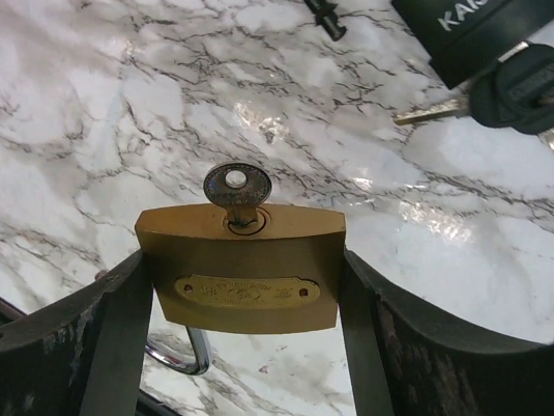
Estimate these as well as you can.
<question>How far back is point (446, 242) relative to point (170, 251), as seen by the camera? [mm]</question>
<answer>Approximately 102mm</answer>
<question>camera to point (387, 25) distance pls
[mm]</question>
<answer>Approximately 193mm</answer>
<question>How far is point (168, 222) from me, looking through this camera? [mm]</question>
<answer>Approximately 130mm</answer>
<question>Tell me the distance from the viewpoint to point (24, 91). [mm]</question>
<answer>Approximately 266mm</answer>
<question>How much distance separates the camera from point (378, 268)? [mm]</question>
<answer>Approximately 249mm</answer>
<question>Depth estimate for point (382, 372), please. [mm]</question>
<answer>Approximately 89mm</answer>
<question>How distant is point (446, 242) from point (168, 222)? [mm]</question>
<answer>Approximately 166mm</answer>
